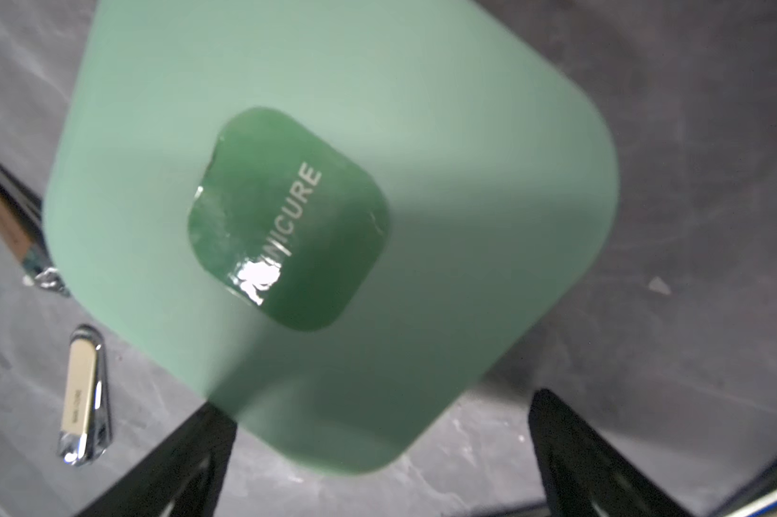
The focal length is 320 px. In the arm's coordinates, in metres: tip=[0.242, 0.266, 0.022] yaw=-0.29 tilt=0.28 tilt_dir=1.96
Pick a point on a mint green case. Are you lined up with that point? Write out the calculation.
Mint green case: pixel (336, 38)
Spot straight below the gripper: (375, 380)
Error right in the image ≈ -0.002 m
Error up in the image ≈ 0.087 m
Image right, in the arm's axes = (cos(yaw), sin(yaw)) = (cos(-0.29), sin(-0.29)) = (0.958, -0.286)
Image up, in the arm's axes = (-sin(yaw), cos(yaw)) = (0.286, 0.958)
Move = error right × image right + error up × image up = -0.002 × (0.958, -0.286) + 0.087 × (0.286, 0.958) = (0.023, 0.084) m
Goal = tip + move = (0.242, 0.266) + (0.023, 0.084) = (0.265, 0.350) m
Length of the move = √(0.023² + 0.084²) = 0.087 m
Lined up (within 0.02 m)? 0.087 ≥ 0.02, so no
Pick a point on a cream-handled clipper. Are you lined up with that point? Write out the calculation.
Cream-handled clipper: pixel (83, 443)
Spot straight below the gripper: (375, 380)
Error right in the image ≈ -0.117 m
Error up in the image ≈ -0.038 m
Image right, in the arm's axes = (cos(yaw), sin(yaw)) = (cos(-0.29), sin(-0.29)) = (0.958, -0.286)
Image up, in the arm's axes = (-sin(yaw), cos(yaw)) = (0.286, 0.958)
Move = error right × image right + error up × image up = -0.117 × (0.958, -0.286) + (-0.038) × (0.286, 0.958) = (-0.123, -0.003) m
Goal = tip + move = (0.242, 0.266) + (-0.123, -0.003) = (0.119, 0.263) m
Length of the move = √((-0.123)² + (-0.003)²) = 0.123 m
Lined up (within 0.02 m)? 0.123 ≥ 0.02, so no
